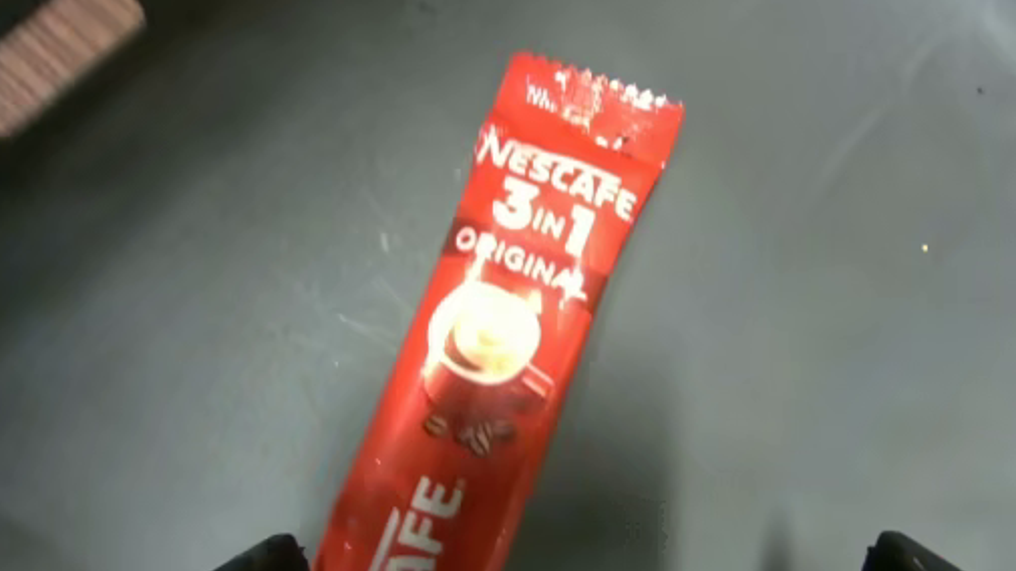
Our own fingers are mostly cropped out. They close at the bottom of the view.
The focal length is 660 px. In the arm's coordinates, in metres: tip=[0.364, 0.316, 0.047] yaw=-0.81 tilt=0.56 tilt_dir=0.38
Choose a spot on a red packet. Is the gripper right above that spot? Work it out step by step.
Red packet: pixel (578, 133)
Going straight down, the gripper lands at: (549, 522)
Error right in the image ~ 0.003 m
Error up in the image ~ 0.074 m
Image right, in the arm's axes = (cos(yaw), sin(yaw)) = (cos(-0.81), sin(-0.81)) = (0.689, -0.724)
Image up, in the arm's axes = (-sin(yaw), cos(yaw)) = (0.724, 0.689)
Move = error right * image right + error up * image up = 0.003 * (0.689, -0.724) + 0.074 * (0.724, 0.689) = (0.056, 0.049) m
Goal = tip + move = (0.364, 0.316) + (0.056, 0.049) = (0.420, 0.365) m
Length of the move = sqrt(0.056**2 + 0.049**2) = 0.074 m
Lined up (within 0.02 m)? 0.074 >= 0.02, so no
